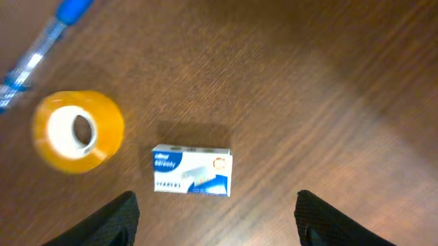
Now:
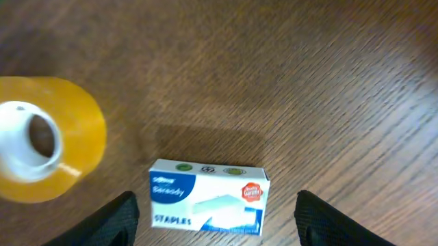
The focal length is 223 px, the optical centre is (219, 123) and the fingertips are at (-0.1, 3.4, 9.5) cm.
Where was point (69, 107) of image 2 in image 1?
[101, 110]
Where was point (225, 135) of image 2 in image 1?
[204, 127]
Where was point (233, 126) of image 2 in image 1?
[208, 120]
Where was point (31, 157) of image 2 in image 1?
[75, 143]
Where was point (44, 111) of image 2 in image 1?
[87, 112]
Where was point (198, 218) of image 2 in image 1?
[185, 182]
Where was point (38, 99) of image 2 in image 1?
[83, 104]
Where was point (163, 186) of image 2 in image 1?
[161, 160]
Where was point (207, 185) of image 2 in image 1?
[190, 159]
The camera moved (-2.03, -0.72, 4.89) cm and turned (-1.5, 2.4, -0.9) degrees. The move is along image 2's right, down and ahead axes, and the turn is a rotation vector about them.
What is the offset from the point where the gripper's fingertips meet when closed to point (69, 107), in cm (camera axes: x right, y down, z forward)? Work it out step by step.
Same point in image 1: (101, 110)
Lens distortion: small
With the camera's turn undone = (101, 110) rotated by (1.5, -2.4, 0.9) degrees = (89, 102)
Shift in x = 89 - 69 = 20 px
Pixels from centre = 89 - 219 = -130 px
Depth = (focal length · move right - pixels from centre · move ahead) / shift = (223 · (-2.03) - (-130) · 4.89) / 20 = (-452.69 - (-635.7)) / 20 = 183.01 / 20 = 9.2 cm
Right of the camera = (x - centre x) · depth / focal length = (69 - 219) · 9.2 / 223 = -6.2 cm
Down from the camera = (y - centre y) · depth / focal length = (107 - 123) · 9.2 / 223 = -0.7 cm
Offset = (right, down, depth) - fingertips = (-6.2, -0.7, 9.2) - (-0.1, 3.4, 9.5) = (-6.1, -4.1, -0.3) cm
Would closing now pinch that exact spot? no
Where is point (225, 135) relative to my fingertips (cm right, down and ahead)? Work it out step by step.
Same point in image 1: (204, 127)
Lens distortion: small
With the camera's turn undone = (204, 127) rotated by (1.5, -2.4, 0.9) degrees = (195, 121)
Shift in x = 195 - 225 = -30 px
Pixels from centre = 195 - 219 = -24 px
Depth = (focal length · move right - pixels from centre · move ahead) / shift = (223 · (-2.03) - (-24) · 4.89) / (-30) = (-452.69 - (-117.36)) / (-30) = -335.33 / (-30) = 11.2 cm
Right of the camera = (x - centre x) · depth / focal length = (225 - 219) · 11.2 / 223 = 0.3 cm
Down from the camera = (y - centre y) · depth / focal length = (135 - 123) · 11.2 / 223 = 0.6 cm
Offset = (right, down, depth) - fingertips = (0.3, 0.6, 11.2) - (-0.1, 3.4, 9.5) = (0.4, -2.8, 1.7) cm
Would closing now pinch that exact spot? no
